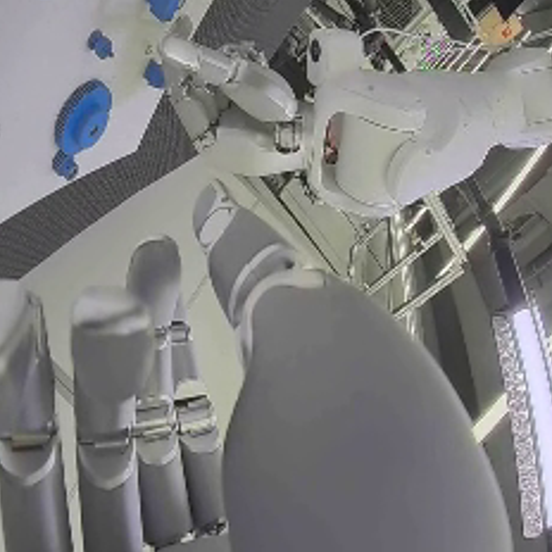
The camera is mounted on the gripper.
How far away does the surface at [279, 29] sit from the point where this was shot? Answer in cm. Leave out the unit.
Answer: 60.0
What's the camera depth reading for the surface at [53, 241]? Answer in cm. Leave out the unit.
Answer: 37.3
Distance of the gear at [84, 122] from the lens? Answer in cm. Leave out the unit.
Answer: 24.6
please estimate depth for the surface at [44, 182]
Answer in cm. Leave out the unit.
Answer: 26.8
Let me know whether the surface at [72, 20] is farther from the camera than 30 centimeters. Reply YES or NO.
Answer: NO
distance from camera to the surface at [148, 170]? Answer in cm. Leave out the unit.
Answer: 55.0
